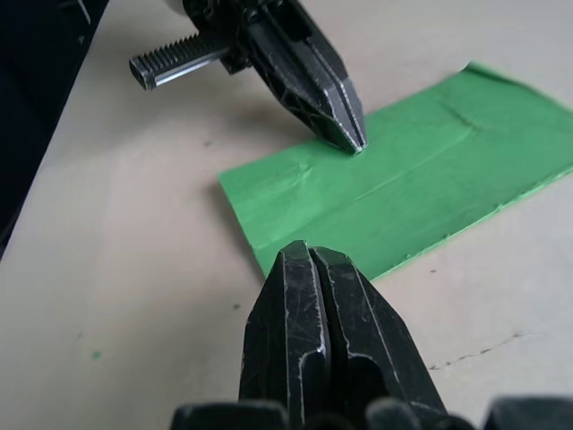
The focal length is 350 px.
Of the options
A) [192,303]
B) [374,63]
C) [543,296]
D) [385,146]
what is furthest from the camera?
[374,63]

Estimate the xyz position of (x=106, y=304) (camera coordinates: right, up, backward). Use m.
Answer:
(-0.069, -0.036, -0.135)

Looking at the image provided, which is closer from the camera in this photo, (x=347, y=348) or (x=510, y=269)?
(x=347, y=348)

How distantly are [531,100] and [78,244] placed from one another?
0.21m

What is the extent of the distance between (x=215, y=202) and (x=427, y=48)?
0.15m

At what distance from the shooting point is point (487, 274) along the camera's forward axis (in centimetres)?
11.6

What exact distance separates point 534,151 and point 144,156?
177 mm

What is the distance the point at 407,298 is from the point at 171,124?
14.8cm

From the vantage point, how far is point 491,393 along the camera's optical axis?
0.10 metres

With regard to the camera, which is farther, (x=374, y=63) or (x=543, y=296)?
(x=374, y=63)

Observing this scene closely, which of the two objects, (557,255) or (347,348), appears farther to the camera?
(557,255)

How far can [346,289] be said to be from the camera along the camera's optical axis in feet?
0.23

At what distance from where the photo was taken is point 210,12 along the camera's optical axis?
0.509 ft

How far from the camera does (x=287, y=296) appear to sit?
68 mm

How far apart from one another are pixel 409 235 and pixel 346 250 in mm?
24

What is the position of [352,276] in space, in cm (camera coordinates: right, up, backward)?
(1.4, -1.4, -7.5)

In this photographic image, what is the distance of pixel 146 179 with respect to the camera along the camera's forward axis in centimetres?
17.1

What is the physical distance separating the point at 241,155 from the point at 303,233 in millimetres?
57

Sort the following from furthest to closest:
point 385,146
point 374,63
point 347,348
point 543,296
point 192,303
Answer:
point 374,63 → point 385,146 → point 192,303 → point 543,296 → point 347,348

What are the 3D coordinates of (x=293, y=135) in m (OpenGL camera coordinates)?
(0.003, 0.038, -0.174)

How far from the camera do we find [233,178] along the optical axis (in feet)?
0.51

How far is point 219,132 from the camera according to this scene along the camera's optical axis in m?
0.18

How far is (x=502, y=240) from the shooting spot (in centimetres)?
12.2
